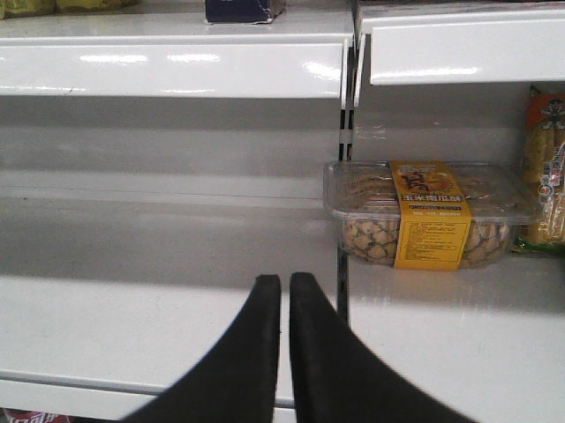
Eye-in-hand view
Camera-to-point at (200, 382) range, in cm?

Approximately 6.8 centimetres.

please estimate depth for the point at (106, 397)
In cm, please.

Approximately 39.7 centimetres.

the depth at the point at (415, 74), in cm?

Approximately 21.6 centimetres.

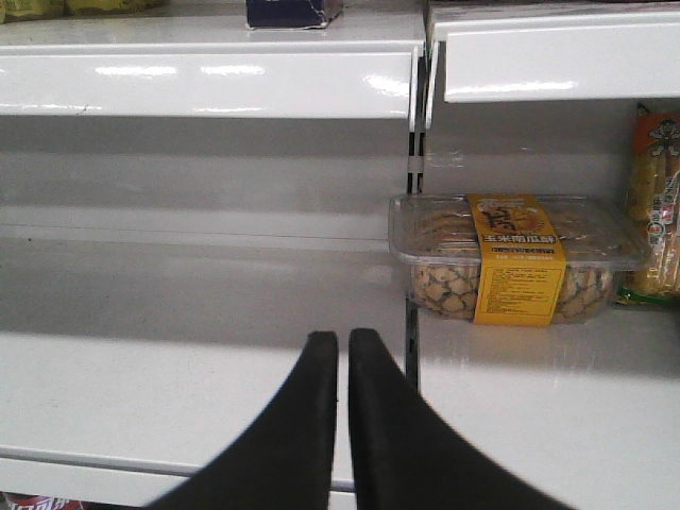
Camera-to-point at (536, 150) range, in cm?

Approximately 58.0 centimetres.

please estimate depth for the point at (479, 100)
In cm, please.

Approximately 21.8 centimetres.

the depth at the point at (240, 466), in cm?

Approximately 6.7 centimetres.

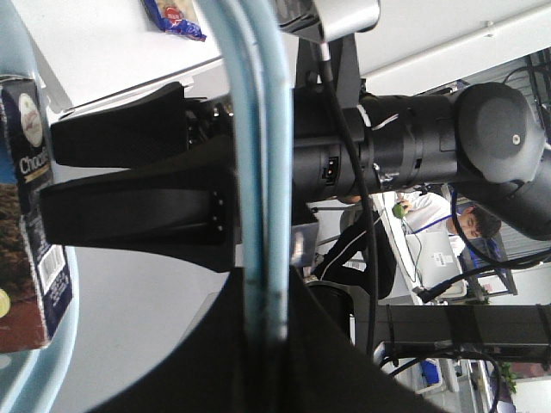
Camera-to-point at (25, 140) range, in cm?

Approximately 18.8 centimetres.

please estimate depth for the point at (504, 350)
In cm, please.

Approximately 41.5 centimetres.

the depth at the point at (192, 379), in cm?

Approximately 7.0 centimetres.

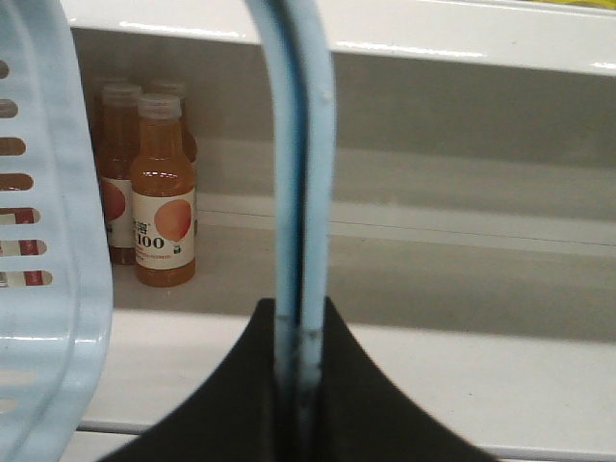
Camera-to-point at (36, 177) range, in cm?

Approximately 22.5 centimetres.

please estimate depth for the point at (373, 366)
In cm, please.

Approximately 9.2 centimetres.

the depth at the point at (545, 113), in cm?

Approximately 58.7 centimetres.

